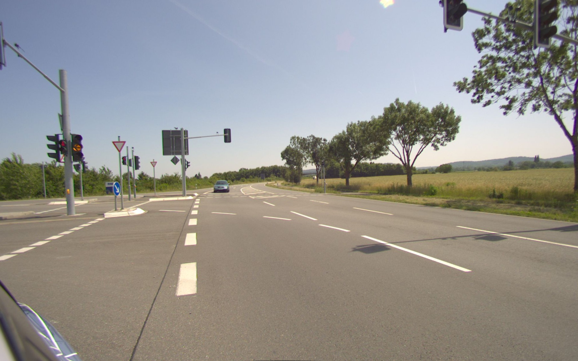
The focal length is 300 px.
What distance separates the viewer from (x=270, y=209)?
15202 mm

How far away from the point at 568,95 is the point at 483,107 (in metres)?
5.00

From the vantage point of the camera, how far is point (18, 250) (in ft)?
22.8

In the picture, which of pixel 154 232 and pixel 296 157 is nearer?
pixel 154 232

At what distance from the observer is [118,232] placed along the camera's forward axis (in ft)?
29.7

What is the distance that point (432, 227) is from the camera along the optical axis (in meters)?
8.86

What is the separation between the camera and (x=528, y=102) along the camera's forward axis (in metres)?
20.3

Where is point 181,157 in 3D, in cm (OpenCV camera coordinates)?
(-953, -201, 2769)

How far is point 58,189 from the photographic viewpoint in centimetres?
3993

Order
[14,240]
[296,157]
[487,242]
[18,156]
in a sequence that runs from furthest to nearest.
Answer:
[296,157] > [18,156] > [14,240] > [487,242]

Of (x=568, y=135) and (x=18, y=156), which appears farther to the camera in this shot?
(x=18, y=156)

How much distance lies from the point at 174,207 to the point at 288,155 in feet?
178

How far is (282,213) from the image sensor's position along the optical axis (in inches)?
528

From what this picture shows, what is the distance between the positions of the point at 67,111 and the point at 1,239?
21.2ft

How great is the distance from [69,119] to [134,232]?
294 inches

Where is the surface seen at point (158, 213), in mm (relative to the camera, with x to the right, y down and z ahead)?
(-5830, 1539, 13905)

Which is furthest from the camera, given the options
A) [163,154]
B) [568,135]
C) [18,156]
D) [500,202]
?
[18,156]

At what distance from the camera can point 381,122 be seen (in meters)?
29.0

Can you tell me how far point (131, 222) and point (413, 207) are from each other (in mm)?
13172

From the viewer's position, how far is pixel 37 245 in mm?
7349

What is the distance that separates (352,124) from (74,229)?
3674 centimetres

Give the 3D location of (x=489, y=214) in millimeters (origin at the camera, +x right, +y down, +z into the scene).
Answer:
(8337, 1389, 12201)

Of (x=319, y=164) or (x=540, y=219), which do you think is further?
(x=319, y=164)
